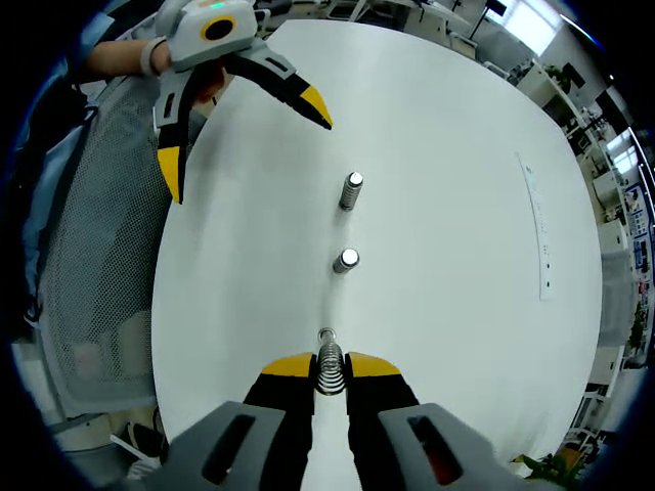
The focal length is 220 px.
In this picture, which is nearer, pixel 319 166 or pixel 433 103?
pixel 319 166

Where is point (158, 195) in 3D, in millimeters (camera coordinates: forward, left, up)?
(233, 253, 85)

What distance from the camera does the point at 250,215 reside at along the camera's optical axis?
8.89 inches

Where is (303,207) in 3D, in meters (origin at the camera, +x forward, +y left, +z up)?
(0.232, 0.031, 0.051)

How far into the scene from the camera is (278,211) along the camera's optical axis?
22.9cm

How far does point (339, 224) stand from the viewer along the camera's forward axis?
0.23m

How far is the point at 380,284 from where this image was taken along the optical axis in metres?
0.22

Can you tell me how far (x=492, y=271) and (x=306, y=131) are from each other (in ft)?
1.03

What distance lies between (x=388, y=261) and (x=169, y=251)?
0.26 meters

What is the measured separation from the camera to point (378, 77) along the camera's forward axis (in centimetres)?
29.0

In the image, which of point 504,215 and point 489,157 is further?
point 489,157

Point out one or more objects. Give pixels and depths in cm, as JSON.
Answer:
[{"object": "spring", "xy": [328, 371], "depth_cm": 10.2}]

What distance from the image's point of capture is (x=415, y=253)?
23.1cm

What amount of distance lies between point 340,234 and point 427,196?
0.12 meters

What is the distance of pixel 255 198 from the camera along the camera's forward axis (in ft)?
0.75

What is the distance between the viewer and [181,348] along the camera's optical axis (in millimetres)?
191

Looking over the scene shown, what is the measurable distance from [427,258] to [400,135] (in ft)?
0.57
